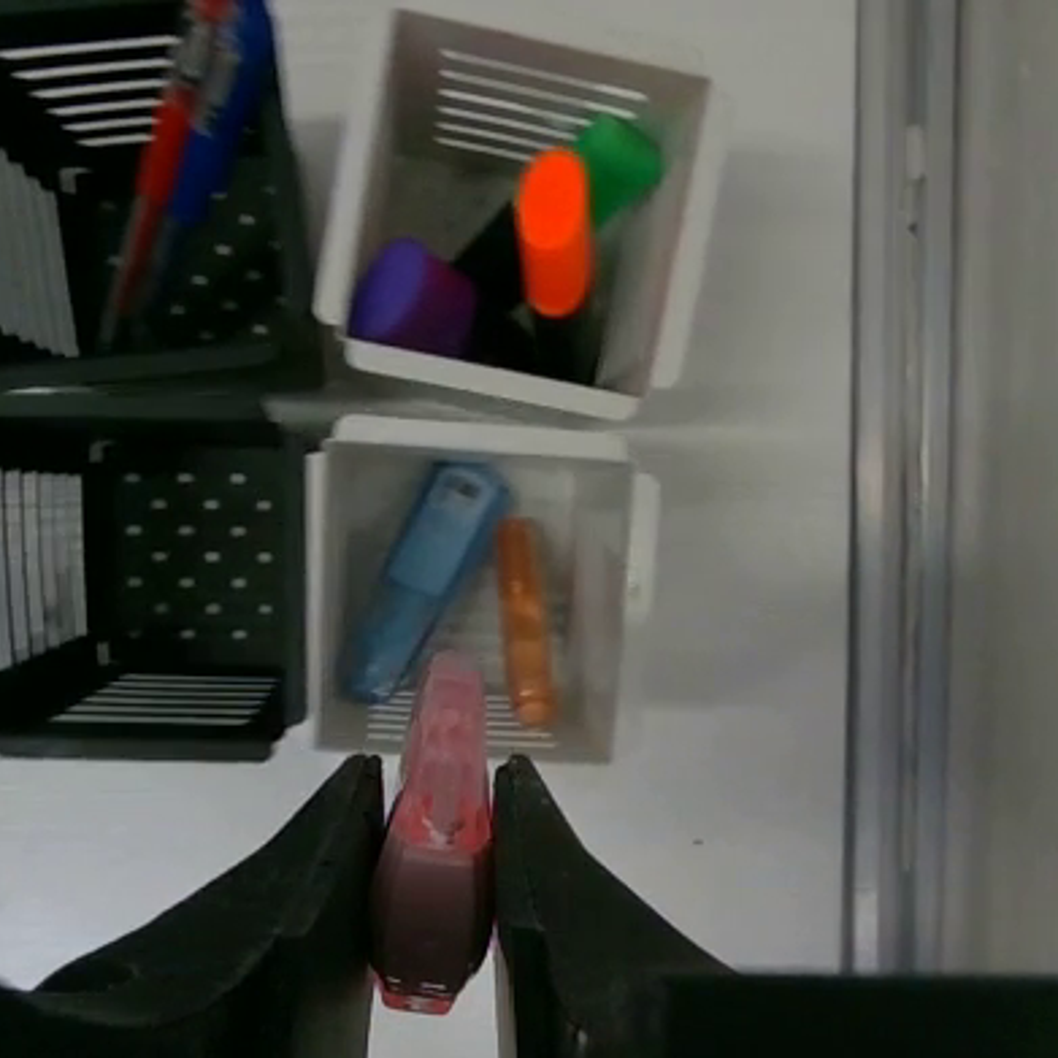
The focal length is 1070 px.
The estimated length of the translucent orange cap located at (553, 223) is thirty-nine millimetres.
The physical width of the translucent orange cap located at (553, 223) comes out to eighteen millimetres.
